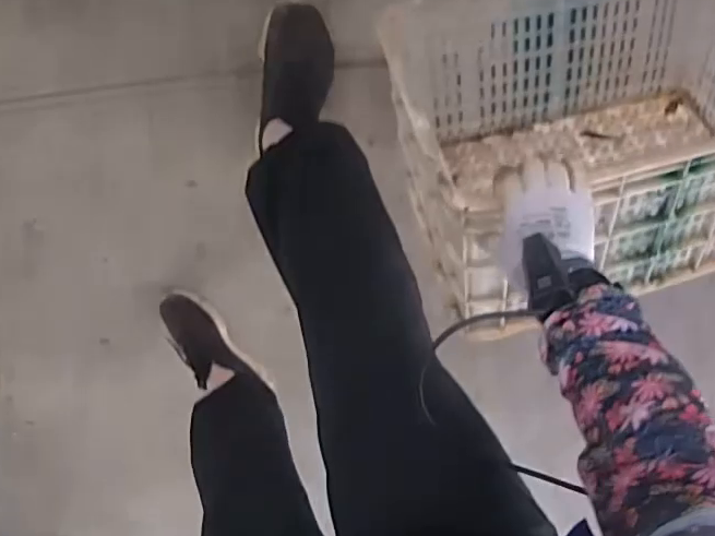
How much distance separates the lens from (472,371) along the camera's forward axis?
1.52 meters

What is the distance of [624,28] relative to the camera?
0.91 m

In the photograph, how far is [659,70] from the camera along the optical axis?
97.8cm

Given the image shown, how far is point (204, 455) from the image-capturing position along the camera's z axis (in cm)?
90.3

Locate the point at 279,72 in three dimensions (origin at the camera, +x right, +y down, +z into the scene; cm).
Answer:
(-10.6, -26.1, 87.4)

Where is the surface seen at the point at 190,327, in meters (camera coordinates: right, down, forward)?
(-0.295, 0.107, 1.163)

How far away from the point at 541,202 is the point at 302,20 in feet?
1.47

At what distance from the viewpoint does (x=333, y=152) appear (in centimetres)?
81.1

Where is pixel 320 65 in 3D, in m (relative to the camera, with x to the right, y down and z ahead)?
(-0.050, -0.274, 0.888)

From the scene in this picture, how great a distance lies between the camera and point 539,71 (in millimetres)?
940

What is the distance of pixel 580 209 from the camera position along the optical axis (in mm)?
579

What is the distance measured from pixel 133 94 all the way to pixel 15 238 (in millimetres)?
348

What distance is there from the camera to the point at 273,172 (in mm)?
828

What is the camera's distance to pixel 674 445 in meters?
0.35
